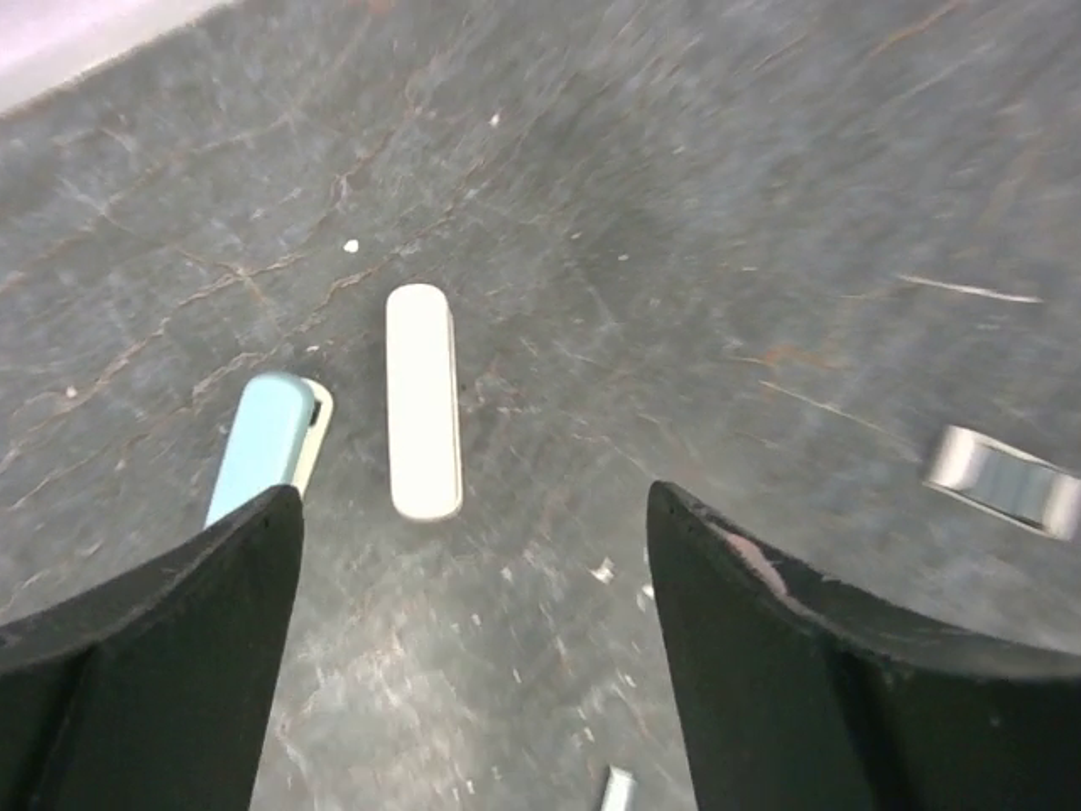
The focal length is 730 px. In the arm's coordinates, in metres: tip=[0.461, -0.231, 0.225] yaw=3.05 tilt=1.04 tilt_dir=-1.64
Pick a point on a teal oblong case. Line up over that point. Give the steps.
Teal oblong case: at (260, 443)
Spot straight below the gripper: (490, 511)
Error right in the image ≈ -0.095 m
Error up in the image ≈ 0.027 m
Image right, in the arm's axes = (cos(yaw), sin(yaw)) = (cos(3.05), sin(3.05)) = (-0.996, 0.091)
Image up, in the arm's axes = (-sin(yaw), cos(yaw)) = (-0.091, -0.996)
Move = error right × image right + error up × image up = -0.095 × (-0.996, 0.091) + 0.027 × (-0.091, -0.996) = (0.092, -0.036) m
Goal = tip + move = (0.461, -0.231) + (0.092, -0.036) = (0.553, -0.267) m
Distance to move = √(0.092² + (-0.036)²) = 0.099 m
Lined up already (within 0.02 m)? 0.099 ≥ 0.02, so no
